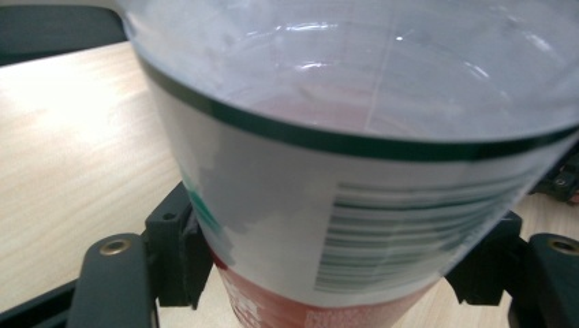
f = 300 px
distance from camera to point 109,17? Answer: 98.5 cm
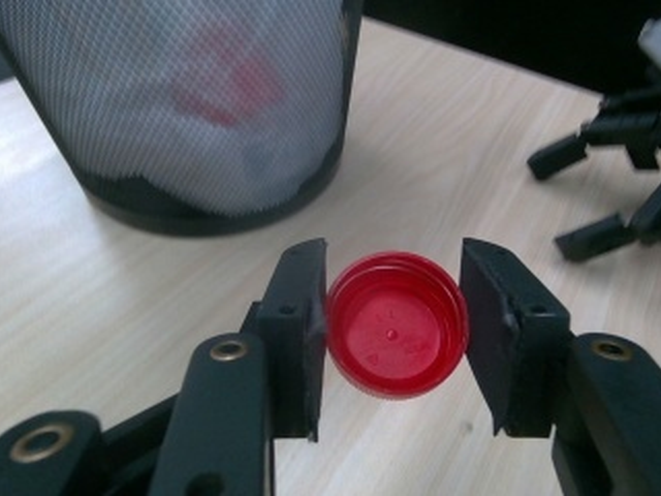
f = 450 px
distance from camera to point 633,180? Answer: 34.1 cm
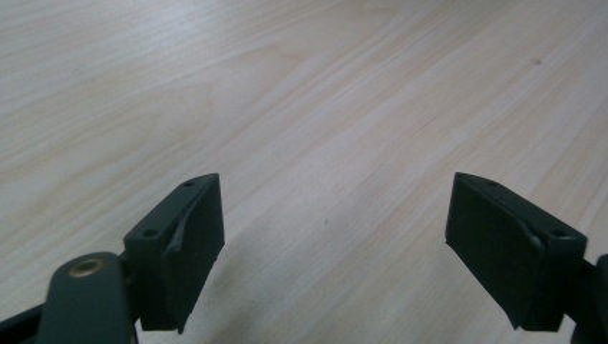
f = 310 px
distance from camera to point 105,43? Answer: 16.9 cm
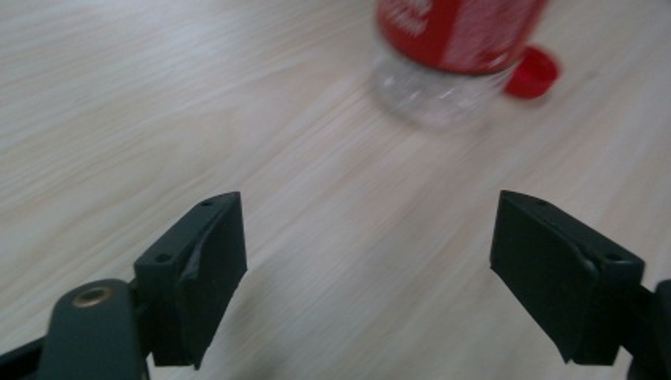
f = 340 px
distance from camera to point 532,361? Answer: 11.2 cm
